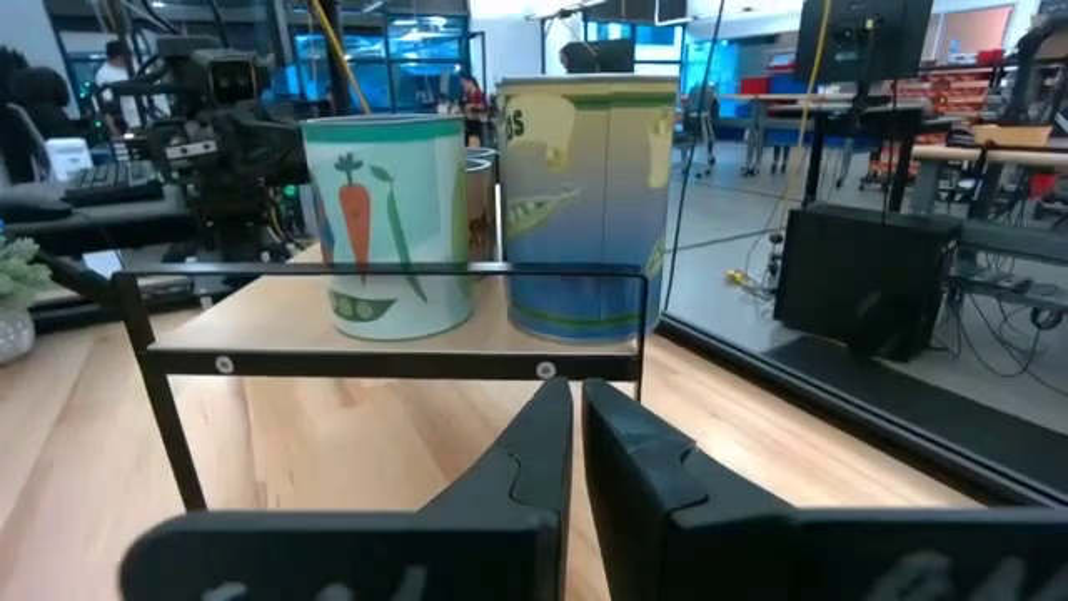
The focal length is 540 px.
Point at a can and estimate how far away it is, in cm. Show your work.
Location: (588, 124)
Endpoints: (588, 75), (588, 341)
Span in pixels = 341 − 75 = 266 px
Physical span ≈ 9.7 cm
Depth = focal length × physical span ÷ span in pixels = 540 × 9.7 ÷ 266 = 19.7 cm
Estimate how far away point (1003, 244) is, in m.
2.069
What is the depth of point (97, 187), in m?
0.971
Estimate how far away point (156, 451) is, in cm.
39.4
